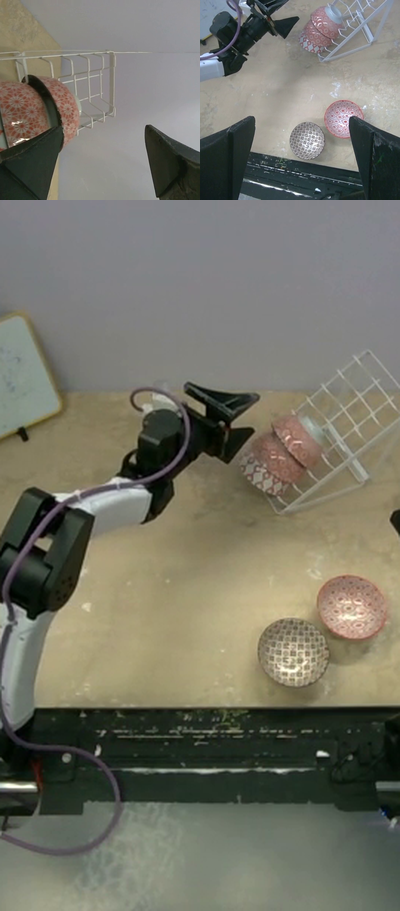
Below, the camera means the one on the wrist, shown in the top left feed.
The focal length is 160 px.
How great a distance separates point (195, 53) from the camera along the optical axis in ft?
2.126

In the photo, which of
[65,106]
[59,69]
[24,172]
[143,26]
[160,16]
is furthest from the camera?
[59,69]

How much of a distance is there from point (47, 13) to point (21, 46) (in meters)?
0.115

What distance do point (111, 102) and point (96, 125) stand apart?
26.9cm

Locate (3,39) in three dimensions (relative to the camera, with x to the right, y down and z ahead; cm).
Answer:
(-18.0, -11.3, 31.4)

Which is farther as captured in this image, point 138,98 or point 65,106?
point 138,98

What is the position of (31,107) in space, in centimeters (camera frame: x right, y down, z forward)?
(-7.3, 0.8, 17.8)

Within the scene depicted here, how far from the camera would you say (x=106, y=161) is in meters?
0.648

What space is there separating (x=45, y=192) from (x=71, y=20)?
441 millimetres

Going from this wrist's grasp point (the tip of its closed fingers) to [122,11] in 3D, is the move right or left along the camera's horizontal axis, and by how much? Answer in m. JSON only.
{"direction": "right", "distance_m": 0.053}

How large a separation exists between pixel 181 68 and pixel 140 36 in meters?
0.250

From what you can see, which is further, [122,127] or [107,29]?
[122,127]

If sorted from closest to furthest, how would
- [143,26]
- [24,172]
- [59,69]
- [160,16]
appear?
[24,172] → [160,16] → [143,26] → [59,69]

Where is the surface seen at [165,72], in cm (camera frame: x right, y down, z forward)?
(27.2, -11.1, 65.3)

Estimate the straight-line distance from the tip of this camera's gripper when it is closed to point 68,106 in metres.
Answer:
0.071

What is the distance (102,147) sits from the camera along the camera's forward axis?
0.653 metres

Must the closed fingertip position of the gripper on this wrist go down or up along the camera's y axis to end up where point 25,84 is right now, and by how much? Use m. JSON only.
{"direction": "up", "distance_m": 0.044}

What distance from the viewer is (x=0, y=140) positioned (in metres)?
0.156

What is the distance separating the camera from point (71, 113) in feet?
0.674

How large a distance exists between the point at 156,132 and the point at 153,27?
44.0cm

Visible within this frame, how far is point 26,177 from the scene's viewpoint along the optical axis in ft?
0.283

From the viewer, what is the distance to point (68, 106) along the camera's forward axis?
203mm

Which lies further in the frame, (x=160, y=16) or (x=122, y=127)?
(x=122, y=127)

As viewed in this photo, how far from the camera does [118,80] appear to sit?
2.184 ft

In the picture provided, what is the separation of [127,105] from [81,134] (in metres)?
0.224

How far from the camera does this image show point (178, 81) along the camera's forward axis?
0.645 meters

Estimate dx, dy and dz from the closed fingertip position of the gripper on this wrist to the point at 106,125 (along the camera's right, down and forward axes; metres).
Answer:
(0.025, 0.076, 0.509)
